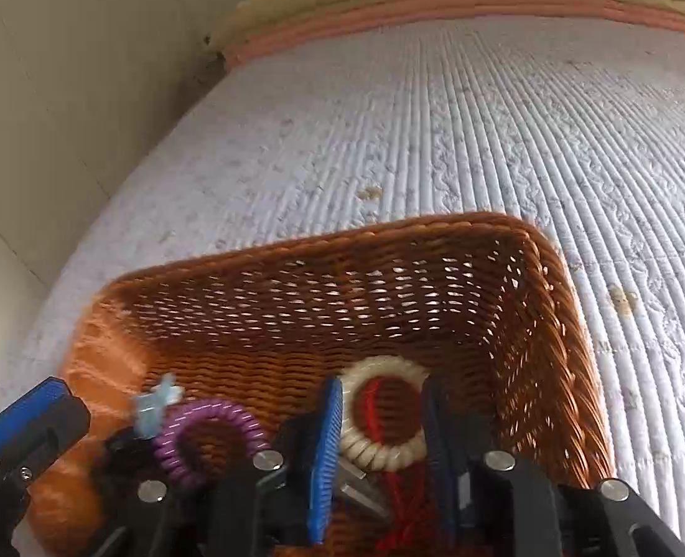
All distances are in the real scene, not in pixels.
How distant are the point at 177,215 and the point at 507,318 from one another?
1.214 ft

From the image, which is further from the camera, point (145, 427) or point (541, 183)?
point (541, 183)

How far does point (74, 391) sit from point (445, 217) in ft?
0.825

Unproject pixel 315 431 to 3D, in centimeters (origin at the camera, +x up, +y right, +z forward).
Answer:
(-3.8, -0.7, 9.1)

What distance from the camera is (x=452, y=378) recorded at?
179mm

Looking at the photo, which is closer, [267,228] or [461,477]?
[461,477]

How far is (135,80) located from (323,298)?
157.8 cm

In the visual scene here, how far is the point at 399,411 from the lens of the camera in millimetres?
171

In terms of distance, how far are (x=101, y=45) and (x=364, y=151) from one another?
1.397 meters

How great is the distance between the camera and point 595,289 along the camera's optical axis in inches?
7.75

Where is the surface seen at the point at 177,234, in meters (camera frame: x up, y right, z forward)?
(0.046, -0.173, 0.375)

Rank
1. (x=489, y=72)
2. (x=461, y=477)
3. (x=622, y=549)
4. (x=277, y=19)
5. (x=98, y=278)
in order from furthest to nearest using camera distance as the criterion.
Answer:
(x=277, y=19), (x=489, y=72), (x=98, y=278), (x=461, y=477), (x=622, y=549)

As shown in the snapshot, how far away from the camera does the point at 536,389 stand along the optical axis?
123 millimetres

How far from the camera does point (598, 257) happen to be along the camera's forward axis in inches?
8.27

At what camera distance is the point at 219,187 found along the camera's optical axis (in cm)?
41.5

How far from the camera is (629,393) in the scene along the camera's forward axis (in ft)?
0.495

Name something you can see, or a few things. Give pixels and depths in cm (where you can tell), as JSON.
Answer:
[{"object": "light blue clip", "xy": [157, 399]}, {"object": "metal clip", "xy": [358, 486], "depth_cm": 14.7}, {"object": "cream spiral ring", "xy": [386, 452]}, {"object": "purple spiral hair tie", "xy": [180, 440]}, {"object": "white quilted cover", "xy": [666, 172], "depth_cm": 24.3}, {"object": "orange wicker basket", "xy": [547, 290], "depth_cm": 13.3}]

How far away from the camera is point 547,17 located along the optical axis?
65.6 cm
